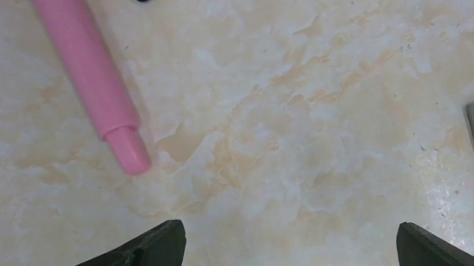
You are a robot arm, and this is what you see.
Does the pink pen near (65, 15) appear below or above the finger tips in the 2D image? above
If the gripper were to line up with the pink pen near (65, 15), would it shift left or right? left
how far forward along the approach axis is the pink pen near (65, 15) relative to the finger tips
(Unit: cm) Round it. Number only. 21
